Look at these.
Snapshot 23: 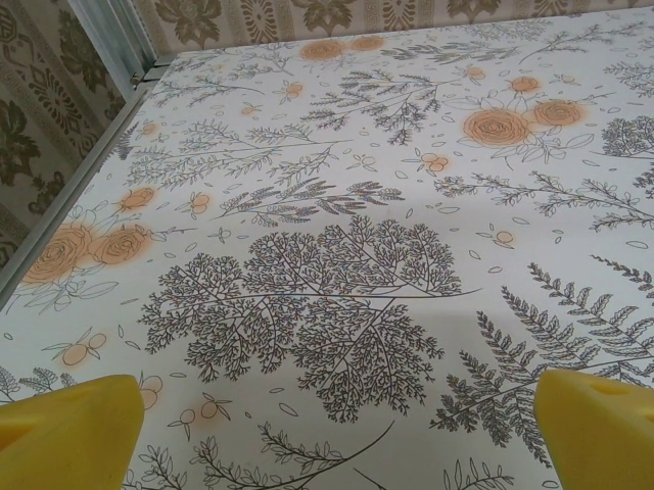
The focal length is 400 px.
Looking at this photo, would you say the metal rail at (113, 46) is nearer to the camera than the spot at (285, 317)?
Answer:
no
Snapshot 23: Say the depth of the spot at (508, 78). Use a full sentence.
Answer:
Along the camera's viewing axis, the spot at (508, 78) is 289mm out.
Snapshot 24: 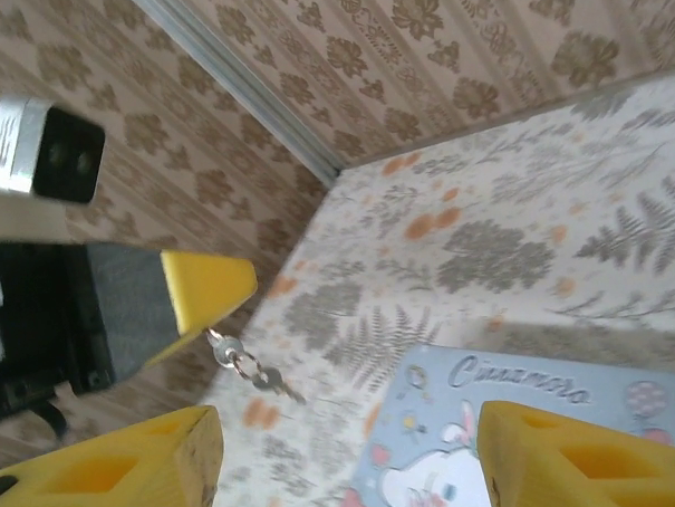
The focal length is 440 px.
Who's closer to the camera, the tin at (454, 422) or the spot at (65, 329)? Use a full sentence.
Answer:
Looking at the tin at (454, 422) and the spot at (65, 329), the camera sits closer to the spot at (65, 329).
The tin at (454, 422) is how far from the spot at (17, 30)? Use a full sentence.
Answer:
The segment joining the spot at (17, 30) and the tin at (454, 422) has a length of 739mm.
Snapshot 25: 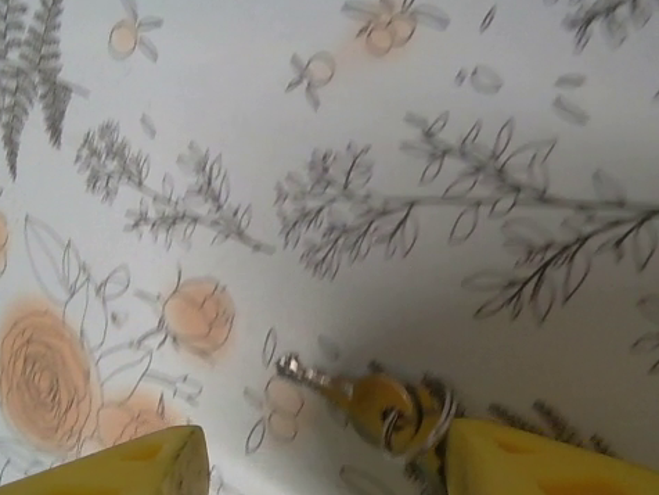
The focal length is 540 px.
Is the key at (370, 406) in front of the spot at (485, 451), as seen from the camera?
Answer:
no
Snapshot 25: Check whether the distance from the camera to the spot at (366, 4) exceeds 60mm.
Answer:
yes
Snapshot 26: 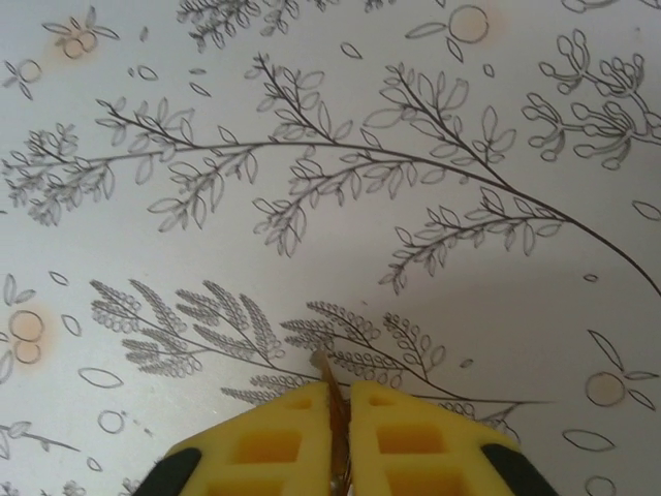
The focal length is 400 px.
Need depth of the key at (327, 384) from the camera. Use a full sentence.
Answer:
By my estimate, the key at (327, 384) is 85mm from the camera.
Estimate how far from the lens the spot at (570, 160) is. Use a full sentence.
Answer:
The spot at (570, 160) is at a depth of 91mm.
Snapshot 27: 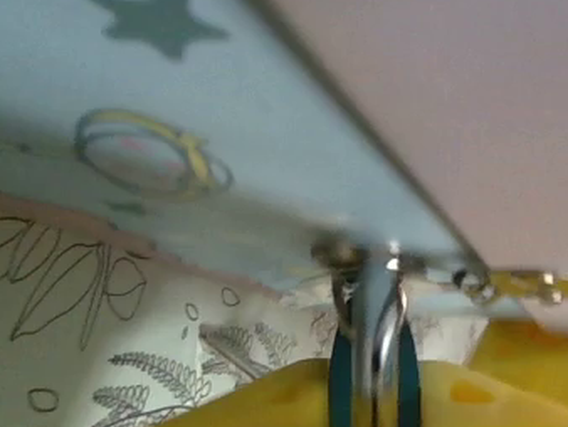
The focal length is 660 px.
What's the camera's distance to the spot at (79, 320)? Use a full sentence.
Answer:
The spot at (79, 320) is at a depth of 101mm.
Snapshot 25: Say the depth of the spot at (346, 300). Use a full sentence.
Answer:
The estimated depth of the spot at (346, 300) from the camera is 102mm.
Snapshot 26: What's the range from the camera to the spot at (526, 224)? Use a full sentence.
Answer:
By my estimate, the spot at (526, 224) is 92mm from the camera.
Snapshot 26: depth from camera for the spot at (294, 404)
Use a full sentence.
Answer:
The z-distance from the camera to the spot at (294, 404) is 80mm.
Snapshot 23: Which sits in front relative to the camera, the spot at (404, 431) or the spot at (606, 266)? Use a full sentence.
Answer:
The spot at (404, 431) and the spot at (606, 266) differ in depth, and the closer of them is the spot at (404, 431).
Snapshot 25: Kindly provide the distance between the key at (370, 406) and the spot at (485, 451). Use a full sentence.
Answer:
Taking depth into account, the key at (370, 406) and the spot at (485, 451) are 28mm apart.
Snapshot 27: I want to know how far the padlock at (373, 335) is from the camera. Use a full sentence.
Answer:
Along the camera's viewing axis, the padlock at (373, 335) is 80mm out.
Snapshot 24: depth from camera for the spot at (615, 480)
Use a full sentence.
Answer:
The depth of the spot at (615, 480) is 59mm.
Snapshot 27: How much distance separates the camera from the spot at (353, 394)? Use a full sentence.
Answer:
From the lens, the spot at (353, 394) is about 82mm away.
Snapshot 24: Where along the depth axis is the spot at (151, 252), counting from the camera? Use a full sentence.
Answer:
The spot at (151, 252) lies at roughly 177mm from the camera.
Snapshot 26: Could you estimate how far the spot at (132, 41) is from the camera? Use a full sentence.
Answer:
The camera's distance to the spot at (132, 41) comes out to 99mm.
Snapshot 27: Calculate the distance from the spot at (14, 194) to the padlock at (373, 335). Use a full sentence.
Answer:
Measured point to point, the spot at (14, 194) and the padlock at (373, 335) are 49mm apart.
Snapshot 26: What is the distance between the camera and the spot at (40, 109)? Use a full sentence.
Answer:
Looking through the camera, the spot at (40, 109) is about 100mm away.
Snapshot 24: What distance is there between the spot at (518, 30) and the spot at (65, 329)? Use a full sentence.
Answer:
The real-world distance between the spot at (518, 30) and the spot at (65, 329) is approximately 509mm.
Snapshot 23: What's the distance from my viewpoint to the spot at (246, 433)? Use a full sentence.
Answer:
Seen from the camera, the spot at (246, 433) lies at a depth of 155mm.
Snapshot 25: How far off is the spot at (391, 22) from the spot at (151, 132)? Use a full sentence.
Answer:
Measured point to point, the spot at (151, 132) and the spot at (391, 22) are 58mm apart.
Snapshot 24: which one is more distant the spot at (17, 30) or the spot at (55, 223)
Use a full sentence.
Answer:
Comparing the spot at (55, 223) and the spot at (17, 30), the more distant object is the spot at (17, 30).
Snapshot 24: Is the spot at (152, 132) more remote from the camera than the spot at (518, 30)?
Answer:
yes
